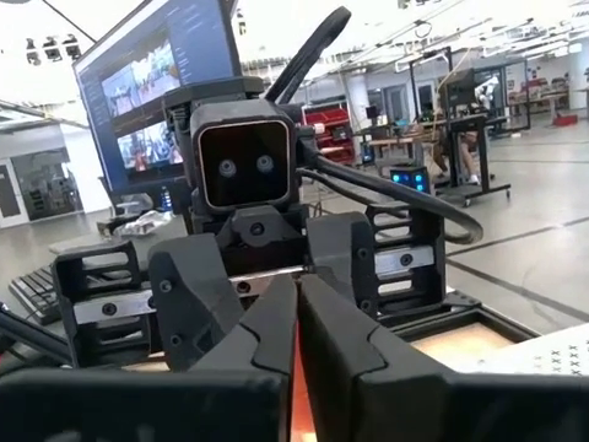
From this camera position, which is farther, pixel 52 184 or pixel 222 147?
pixel 52 184

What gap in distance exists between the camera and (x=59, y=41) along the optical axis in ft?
14.331

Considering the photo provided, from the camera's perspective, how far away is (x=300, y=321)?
9.1cm

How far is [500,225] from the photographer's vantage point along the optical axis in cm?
370.9

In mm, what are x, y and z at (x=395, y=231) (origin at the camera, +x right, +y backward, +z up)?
(53, -219, -6)

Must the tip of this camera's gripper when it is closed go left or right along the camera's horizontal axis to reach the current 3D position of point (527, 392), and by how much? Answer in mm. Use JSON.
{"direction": "right", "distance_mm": 20}

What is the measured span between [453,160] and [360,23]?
7.263 feet

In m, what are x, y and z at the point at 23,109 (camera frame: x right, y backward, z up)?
(-3.239, -4.496, 1.333)

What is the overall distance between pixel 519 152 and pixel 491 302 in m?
4.364

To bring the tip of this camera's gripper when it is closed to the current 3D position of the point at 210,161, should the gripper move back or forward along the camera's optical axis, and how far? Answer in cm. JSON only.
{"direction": "forward", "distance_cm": 8.3}

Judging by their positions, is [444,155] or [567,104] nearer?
[444,155]

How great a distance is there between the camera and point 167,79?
85.8 cm

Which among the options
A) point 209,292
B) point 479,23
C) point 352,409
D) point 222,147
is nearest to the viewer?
point 352,409

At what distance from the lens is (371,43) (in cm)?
544.4

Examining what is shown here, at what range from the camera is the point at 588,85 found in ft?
18.705

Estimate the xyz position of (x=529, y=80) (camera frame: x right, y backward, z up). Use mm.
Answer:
(3204, -5744, 1925)

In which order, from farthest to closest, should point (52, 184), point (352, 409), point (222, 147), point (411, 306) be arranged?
point (52, 184), point (411, 306), point (222, 147), point (352, 409)

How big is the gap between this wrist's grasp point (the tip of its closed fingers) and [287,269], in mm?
86

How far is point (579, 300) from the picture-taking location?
2.299m

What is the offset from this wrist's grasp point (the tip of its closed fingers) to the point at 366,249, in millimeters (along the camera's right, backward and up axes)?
(31, -76, 6)

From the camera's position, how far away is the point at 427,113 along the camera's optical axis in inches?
219.47

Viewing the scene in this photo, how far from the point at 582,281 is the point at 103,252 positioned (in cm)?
293.9

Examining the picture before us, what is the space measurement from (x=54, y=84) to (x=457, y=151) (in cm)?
475.2

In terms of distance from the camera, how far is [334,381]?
0.071 metres

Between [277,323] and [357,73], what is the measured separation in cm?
587.4

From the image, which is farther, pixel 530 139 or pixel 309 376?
pixel 530 139

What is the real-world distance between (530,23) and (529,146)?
1.632m
